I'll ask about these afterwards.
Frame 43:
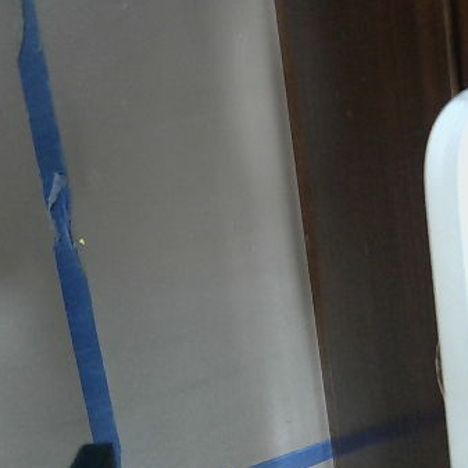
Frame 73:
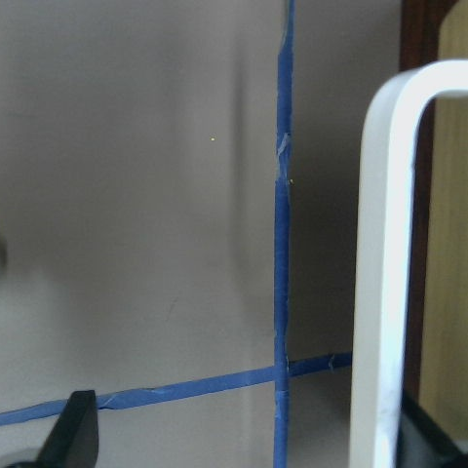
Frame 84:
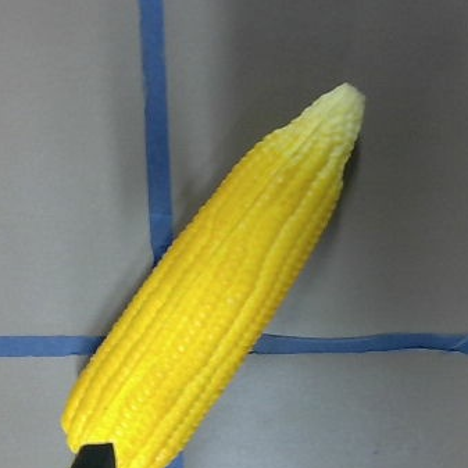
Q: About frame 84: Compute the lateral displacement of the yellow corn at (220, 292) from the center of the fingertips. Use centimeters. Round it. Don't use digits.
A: left by three centimetres
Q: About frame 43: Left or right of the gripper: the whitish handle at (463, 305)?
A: right
